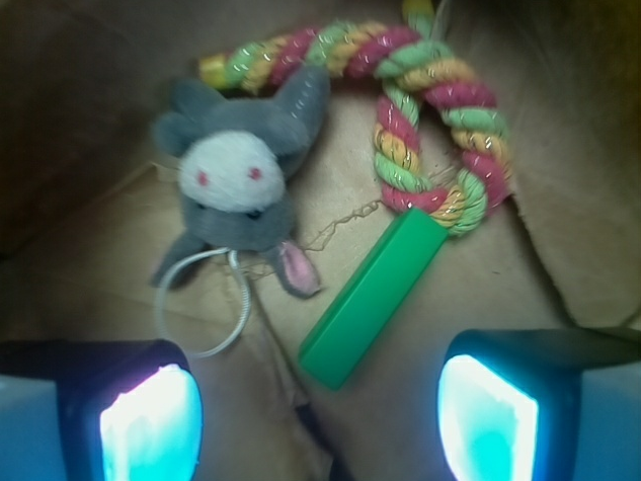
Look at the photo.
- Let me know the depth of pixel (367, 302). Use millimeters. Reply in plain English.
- From where the picture was taken, pixel (367, 302) is about 102 millimeters away.
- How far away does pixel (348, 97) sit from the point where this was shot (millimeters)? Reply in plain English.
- Looking through the camera, pixel (348, 97) is about 137 millimeters away.
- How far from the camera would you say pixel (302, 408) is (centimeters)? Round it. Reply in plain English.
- The range from the camera to pixel (302, 408) is 12 centimeters.
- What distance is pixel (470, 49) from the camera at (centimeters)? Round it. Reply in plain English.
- The camera sees pixel (470, 49) at a depth of 13 centimeters.
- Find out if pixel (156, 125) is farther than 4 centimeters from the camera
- Yes
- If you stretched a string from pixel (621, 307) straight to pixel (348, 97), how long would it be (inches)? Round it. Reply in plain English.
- Going straight from pixel (621, 307) to pixel (348, 97) covers 5 inches.
